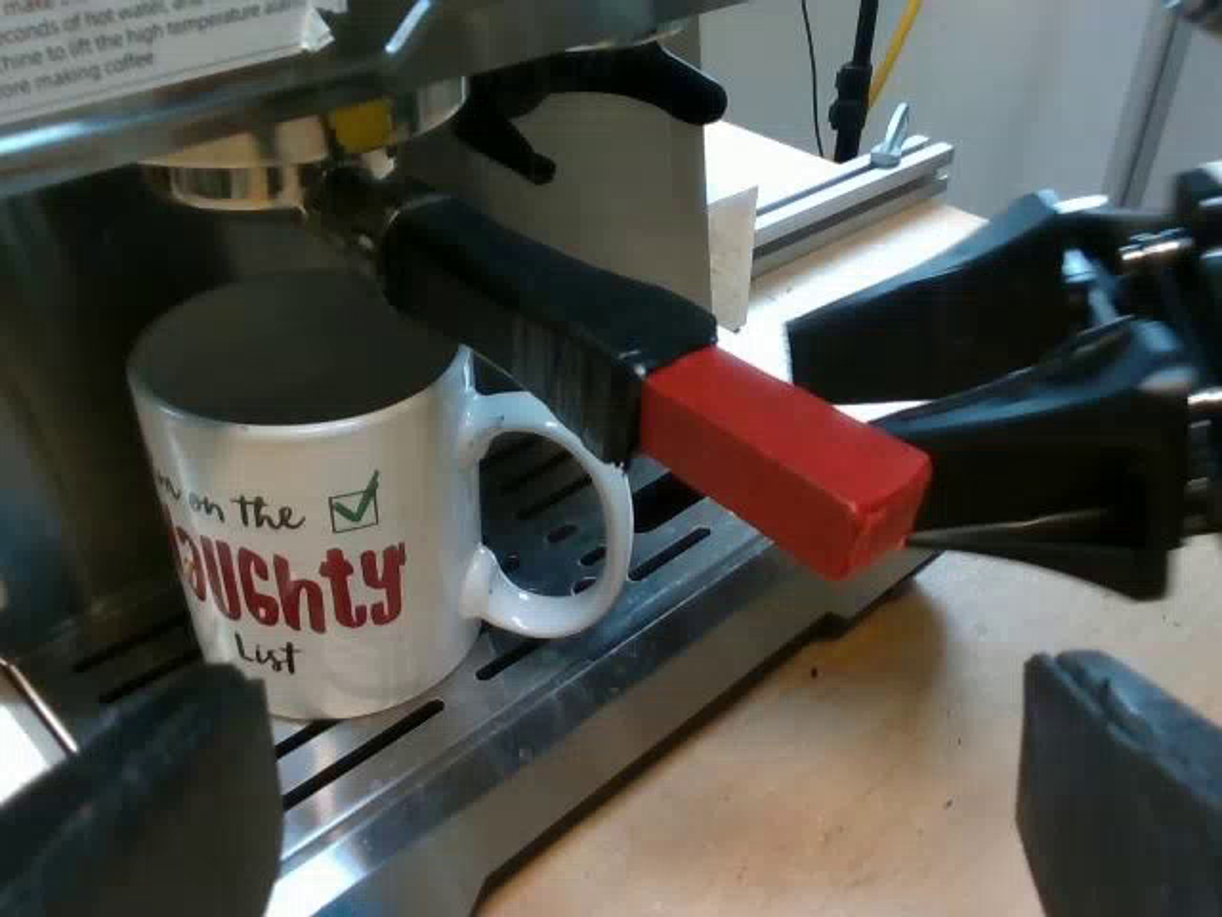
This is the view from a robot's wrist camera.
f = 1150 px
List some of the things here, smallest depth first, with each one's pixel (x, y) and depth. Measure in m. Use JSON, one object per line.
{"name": "red and black portafilter", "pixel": [627, 365], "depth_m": 0.194}
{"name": "silver espresso machine", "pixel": [159, 159], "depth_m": 0.224}
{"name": "white mug", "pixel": [314, 449], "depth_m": 0.261}

